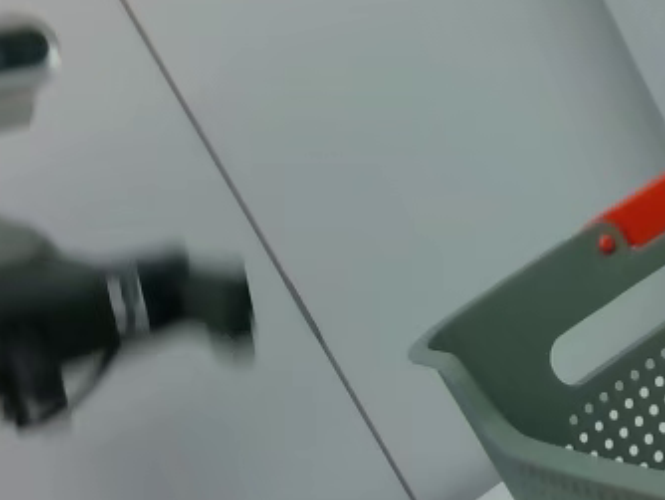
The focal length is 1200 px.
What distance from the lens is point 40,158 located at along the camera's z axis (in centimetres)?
84.6

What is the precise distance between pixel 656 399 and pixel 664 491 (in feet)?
0.836

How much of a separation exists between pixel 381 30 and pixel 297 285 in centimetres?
20.1

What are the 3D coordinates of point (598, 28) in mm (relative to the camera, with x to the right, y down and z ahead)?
(211, -176, 953)

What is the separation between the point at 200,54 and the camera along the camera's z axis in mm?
875

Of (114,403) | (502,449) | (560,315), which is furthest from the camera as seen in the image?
(114,403)

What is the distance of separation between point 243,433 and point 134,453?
0.255 ft

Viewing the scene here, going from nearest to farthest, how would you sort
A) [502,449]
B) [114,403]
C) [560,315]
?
[502,449] < [560,315] < [114,403]

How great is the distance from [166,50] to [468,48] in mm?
229

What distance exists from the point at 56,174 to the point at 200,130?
0.338 ft

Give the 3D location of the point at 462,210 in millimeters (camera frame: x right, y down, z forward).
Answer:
(100, -31, 924)

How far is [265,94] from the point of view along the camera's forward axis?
0.887 metres

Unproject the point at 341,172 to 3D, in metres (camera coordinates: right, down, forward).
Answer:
(0.007, -0.058, 0.900)

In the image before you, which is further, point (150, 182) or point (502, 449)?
point (150, 182)

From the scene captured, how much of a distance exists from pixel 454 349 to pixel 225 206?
35.0 cm

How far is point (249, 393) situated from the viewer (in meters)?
0.878

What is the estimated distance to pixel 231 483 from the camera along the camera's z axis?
874mm

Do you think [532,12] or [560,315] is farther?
[532,12]

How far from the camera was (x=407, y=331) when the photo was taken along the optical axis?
2.986ft

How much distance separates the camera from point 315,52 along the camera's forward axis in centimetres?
89.7

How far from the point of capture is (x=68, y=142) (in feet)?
2.792

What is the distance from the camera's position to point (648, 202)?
609mm

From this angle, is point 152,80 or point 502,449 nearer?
point 502,449
